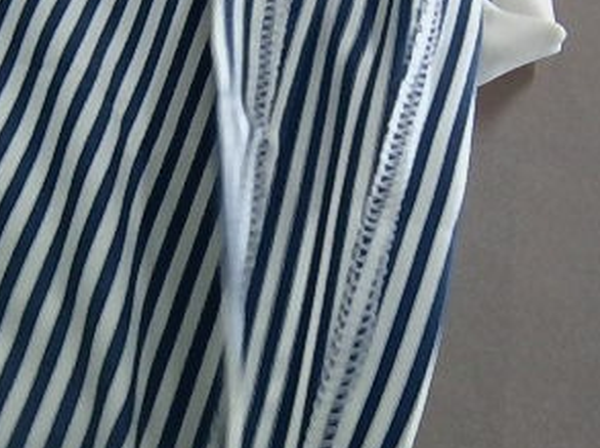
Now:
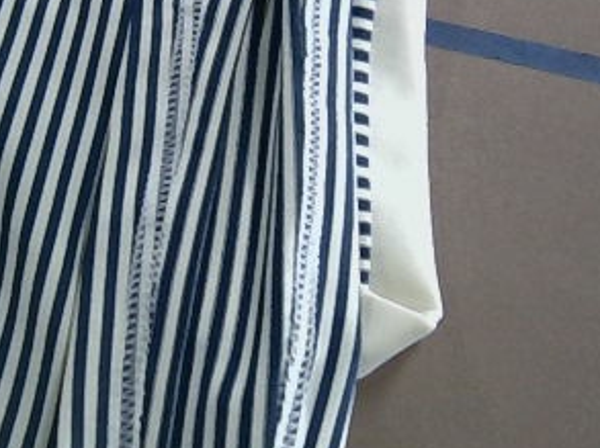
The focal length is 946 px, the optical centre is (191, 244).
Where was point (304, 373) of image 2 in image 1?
[436, 47]
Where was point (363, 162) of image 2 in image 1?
out of view
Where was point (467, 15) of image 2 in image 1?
out of view
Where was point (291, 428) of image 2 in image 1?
[422, 93]
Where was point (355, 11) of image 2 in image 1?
out of view
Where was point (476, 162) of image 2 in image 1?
out of view
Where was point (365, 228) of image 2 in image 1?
out of view
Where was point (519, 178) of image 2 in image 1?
out of view
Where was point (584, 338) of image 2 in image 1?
out of view
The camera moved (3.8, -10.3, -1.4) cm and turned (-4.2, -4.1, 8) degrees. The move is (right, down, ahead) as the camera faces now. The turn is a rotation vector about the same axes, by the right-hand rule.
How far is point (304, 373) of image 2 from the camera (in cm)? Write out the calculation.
In image 1: (436, 47)
Lens distortion: small
Without the rotation = (436, 47) rotated by (4.2, 4.1, -8) degrees = (479, -70)
Parallax in y = -70 − 373 = -443 px
Pixels from centre = -70 − 244 = -314 px
Depth = (focal length × move down − pixels from centre × move ahead) ÷ parallax = (946 × (-10.3) − (-314) × (-1.4)) ÷ (-443) = (-9743.8 − 439.6) ÷ (-443) = -10183.4 ÷ (-443) = 23.0 cm
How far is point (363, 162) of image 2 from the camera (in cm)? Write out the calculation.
In image 1: out of view, so can't triangulate
Depth by eye ≈ 26.3 cm
